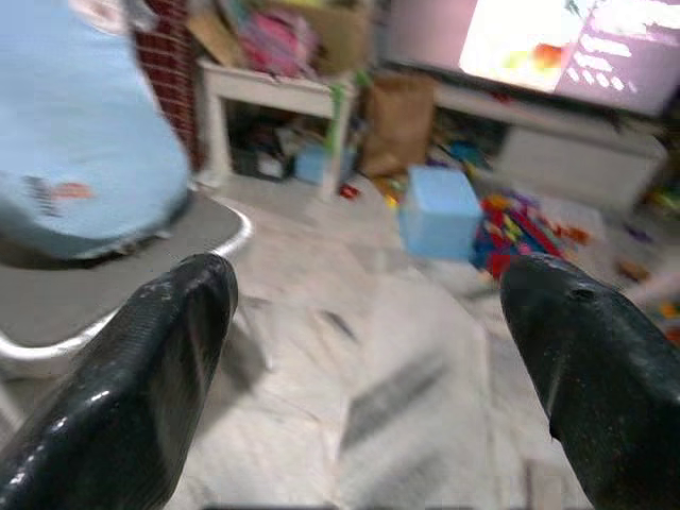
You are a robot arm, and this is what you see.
how far away is pixel [483, 437] from the camera in this shot
=> ~37.7 inches
Does the camera see pixel [339, 353] from a shorter distance than pixel [300, 458]?
=> no
What depth does the camera see pixel [35, 359] at?
=> ~20.0 inches
Distance of pixel [28, 159] from camera < 42 inches?
=> yes
What's the distance to pixel [611, 317] from the camera position?
=> ~2.7 inches
Let me know whether pixel [125, 22] is farther from the camera than 17 inches.
=> yes
How far is pixel [300, 458] from pixel [28, 159]?
=> ~27.4 inches
Determine the distance from pixel [35, 359] to pixel [125, 22].
=> ~20.7 inches
